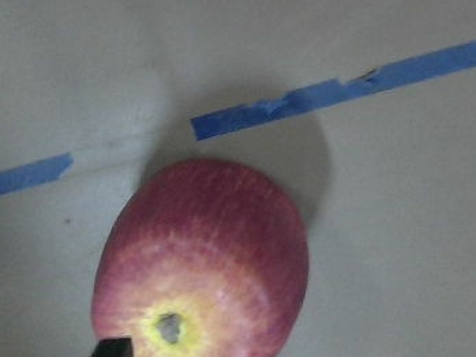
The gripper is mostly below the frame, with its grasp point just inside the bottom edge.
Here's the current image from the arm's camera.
**Next target the apple: what gripper-frame move gets the fingertips there?**
left: 3.5 cm, up: 0.8 cm, forward: 3.5 cm

